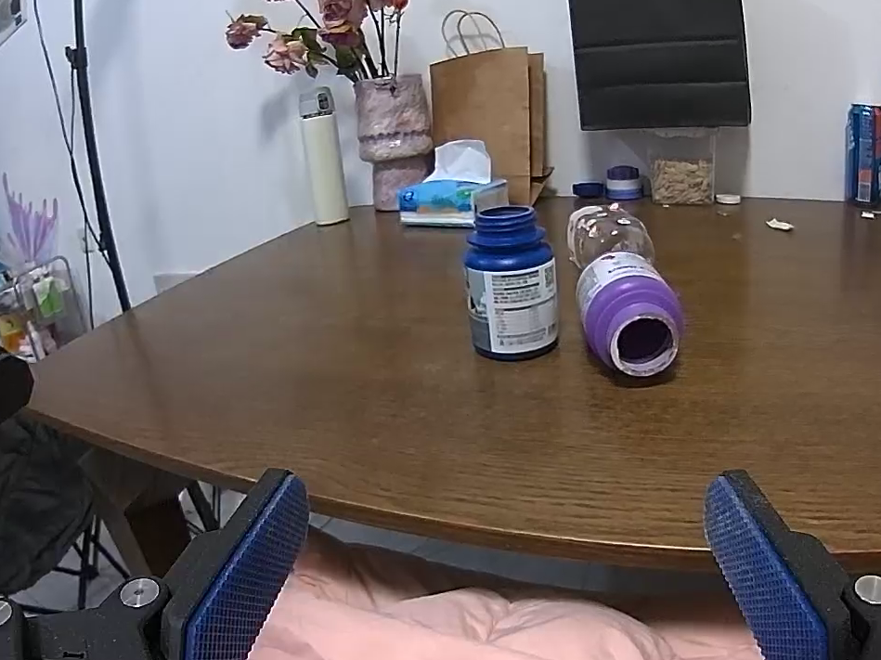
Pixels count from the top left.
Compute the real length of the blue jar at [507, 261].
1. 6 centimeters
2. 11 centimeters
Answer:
2
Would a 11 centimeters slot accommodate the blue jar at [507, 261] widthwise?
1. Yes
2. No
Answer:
1
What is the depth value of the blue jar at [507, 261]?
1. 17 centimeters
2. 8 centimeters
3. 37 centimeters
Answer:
3
